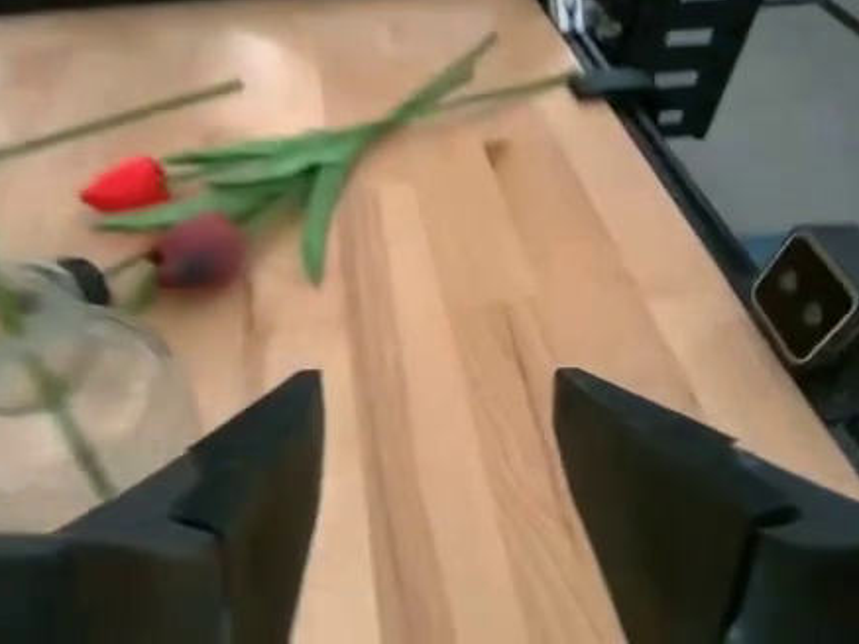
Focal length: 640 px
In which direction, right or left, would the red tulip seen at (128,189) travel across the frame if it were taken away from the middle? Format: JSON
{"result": "left"}
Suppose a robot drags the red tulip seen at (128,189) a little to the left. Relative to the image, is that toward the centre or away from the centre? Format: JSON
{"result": "away from the centre"}
